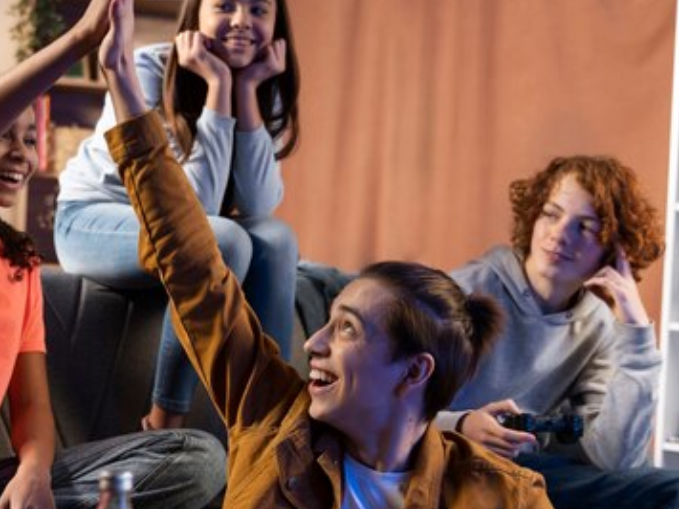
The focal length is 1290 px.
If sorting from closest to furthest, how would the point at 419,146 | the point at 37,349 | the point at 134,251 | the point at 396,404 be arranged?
the point at 396,404
the point at 37,349
the point at 134,251
the point at 419,146

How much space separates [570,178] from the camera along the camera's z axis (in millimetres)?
2612

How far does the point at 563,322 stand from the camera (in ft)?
8.44

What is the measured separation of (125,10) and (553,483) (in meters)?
1.21

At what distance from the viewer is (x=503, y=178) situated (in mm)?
4767

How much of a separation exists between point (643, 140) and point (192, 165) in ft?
7.57

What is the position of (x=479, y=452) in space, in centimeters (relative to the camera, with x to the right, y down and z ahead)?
(18, 25, 166)

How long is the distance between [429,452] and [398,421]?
6cm

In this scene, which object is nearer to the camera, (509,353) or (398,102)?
(509,353)

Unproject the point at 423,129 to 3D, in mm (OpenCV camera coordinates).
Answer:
(323, -483, 5038)

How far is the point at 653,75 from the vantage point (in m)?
4.40

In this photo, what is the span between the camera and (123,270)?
261cm

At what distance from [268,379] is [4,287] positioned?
0.63m

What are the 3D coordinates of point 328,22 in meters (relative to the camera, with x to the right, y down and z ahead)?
(-0.05, -0.96, 5.35)

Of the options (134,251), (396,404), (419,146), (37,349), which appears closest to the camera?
(396,404)

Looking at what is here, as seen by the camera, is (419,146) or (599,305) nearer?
(599,305)

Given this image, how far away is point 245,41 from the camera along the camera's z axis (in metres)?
2.57

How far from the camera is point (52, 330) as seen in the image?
2.62 metres

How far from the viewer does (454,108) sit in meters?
4.93

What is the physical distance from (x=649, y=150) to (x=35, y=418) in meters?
2.81

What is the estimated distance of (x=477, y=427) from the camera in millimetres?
2215

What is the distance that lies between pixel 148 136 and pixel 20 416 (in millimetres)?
677
